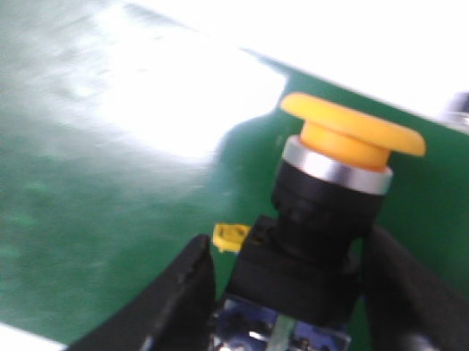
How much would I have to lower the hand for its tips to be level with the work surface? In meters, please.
0.084

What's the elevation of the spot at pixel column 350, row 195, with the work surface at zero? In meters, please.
0.098

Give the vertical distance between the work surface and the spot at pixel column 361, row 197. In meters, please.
0.097

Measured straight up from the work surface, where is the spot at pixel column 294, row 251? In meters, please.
0.094

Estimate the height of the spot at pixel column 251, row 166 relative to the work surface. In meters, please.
0.000

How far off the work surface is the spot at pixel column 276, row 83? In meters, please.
0.000

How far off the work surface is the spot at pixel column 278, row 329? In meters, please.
0.098

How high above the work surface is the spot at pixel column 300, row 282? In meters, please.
0.099

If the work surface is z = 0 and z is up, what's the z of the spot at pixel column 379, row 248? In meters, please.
0.096

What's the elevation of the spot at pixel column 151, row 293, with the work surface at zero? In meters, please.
0.113

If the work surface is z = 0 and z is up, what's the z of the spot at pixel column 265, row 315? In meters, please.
0.096

